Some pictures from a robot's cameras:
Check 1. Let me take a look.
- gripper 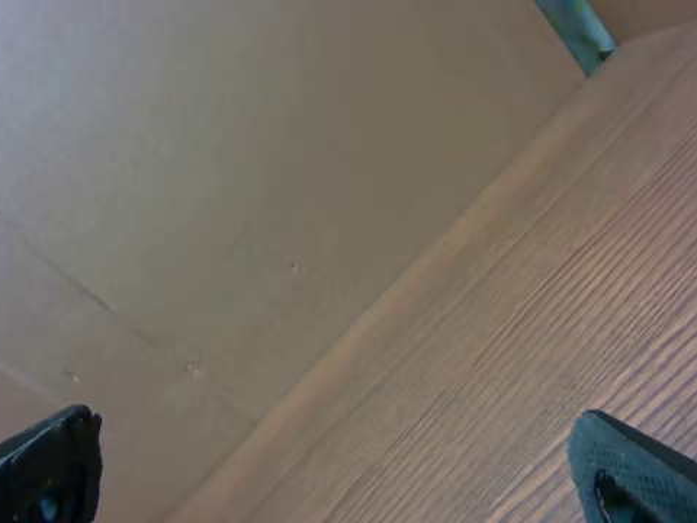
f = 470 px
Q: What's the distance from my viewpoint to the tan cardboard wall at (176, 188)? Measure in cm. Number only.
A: 57.3
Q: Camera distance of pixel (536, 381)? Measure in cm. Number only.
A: 33.4
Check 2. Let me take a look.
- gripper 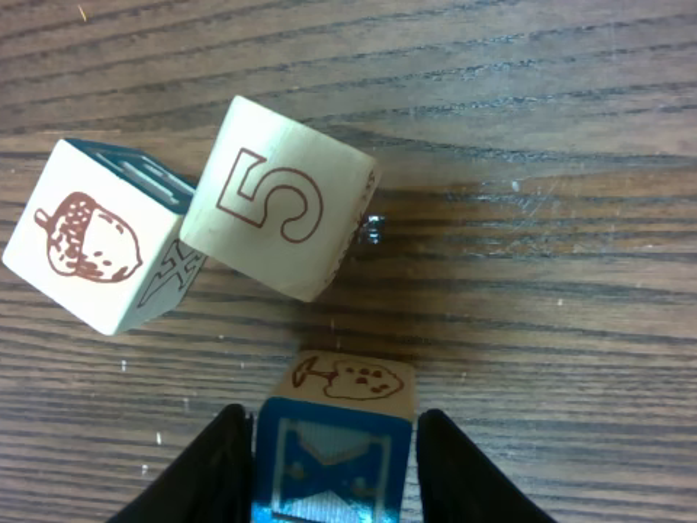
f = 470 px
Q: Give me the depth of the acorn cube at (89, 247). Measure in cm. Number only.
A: 9.5
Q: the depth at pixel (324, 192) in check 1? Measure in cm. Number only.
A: 61.0
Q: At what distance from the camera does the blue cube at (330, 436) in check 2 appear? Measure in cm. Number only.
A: 8.5
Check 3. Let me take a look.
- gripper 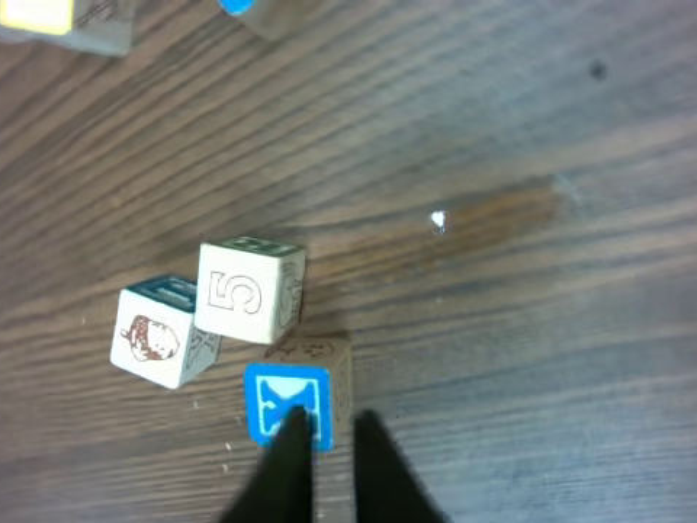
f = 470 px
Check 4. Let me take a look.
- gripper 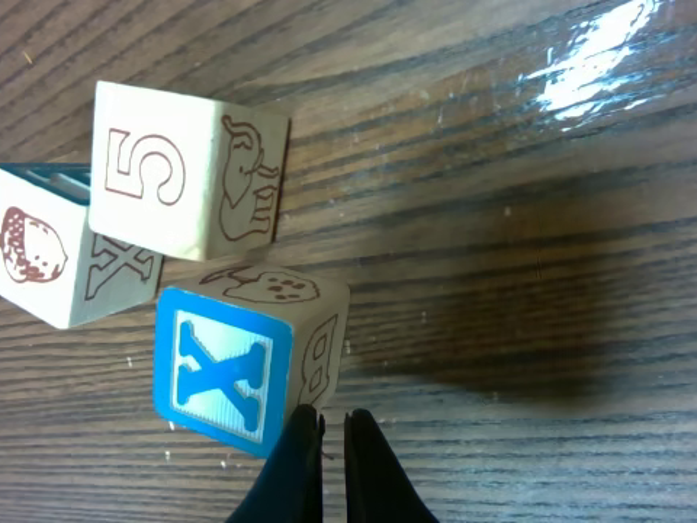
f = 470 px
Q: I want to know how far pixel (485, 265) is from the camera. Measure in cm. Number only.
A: 10.1
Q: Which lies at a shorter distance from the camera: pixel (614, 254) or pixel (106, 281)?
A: pixel (614, 254)
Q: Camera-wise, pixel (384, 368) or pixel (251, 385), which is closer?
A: pixel (251, 385)
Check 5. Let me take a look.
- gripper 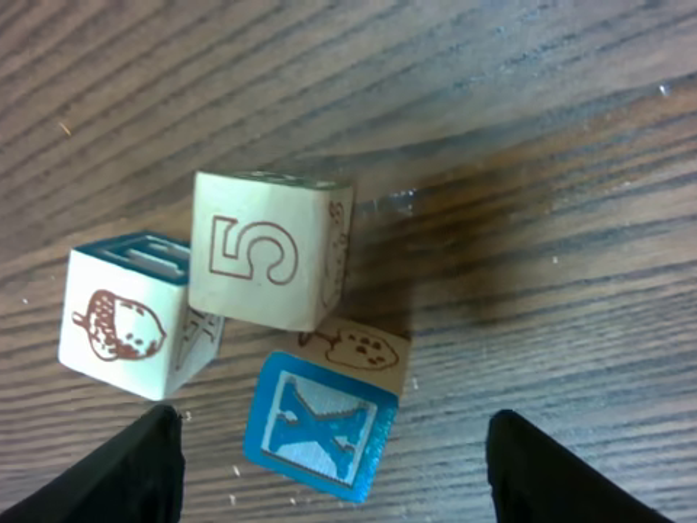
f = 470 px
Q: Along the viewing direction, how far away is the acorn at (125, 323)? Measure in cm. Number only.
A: 11.0
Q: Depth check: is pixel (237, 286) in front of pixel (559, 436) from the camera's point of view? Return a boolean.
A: true
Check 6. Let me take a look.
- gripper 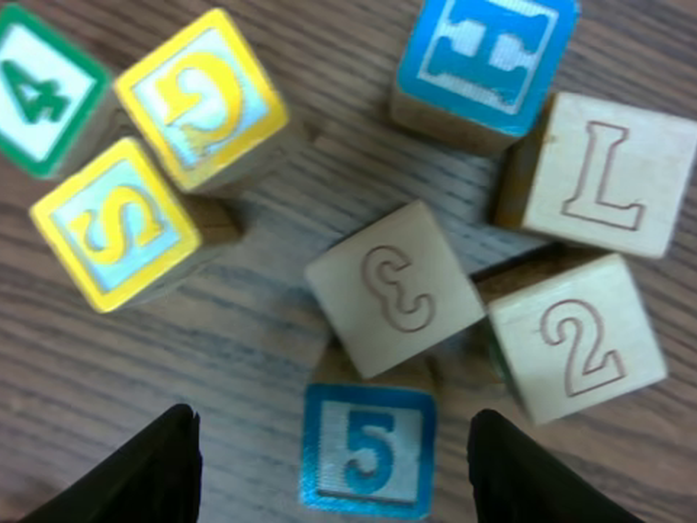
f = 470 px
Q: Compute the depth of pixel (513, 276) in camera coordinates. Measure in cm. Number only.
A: 11.8
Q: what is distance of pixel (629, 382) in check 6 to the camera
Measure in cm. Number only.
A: 9.9
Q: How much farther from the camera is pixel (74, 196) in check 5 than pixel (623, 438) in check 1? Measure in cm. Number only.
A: 5.9
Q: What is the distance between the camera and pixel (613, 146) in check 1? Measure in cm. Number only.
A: 47.2
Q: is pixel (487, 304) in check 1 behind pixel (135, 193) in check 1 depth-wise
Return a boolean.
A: false
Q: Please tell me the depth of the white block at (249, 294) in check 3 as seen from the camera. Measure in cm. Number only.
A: 15.8
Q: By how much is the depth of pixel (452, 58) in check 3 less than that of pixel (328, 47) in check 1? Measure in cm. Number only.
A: 41.8
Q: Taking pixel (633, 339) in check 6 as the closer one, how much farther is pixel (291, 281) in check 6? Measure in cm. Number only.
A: 3.6
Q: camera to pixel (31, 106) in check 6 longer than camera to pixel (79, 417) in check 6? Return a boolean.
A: false
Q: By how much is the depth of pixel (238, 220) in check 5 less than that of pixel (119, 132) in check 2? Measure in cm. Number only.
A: 2.4
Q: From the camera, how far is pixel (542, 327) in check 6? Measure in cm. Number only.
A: 9.9
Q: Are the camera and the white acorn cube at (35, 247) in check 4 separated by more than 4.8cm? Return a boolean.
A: true
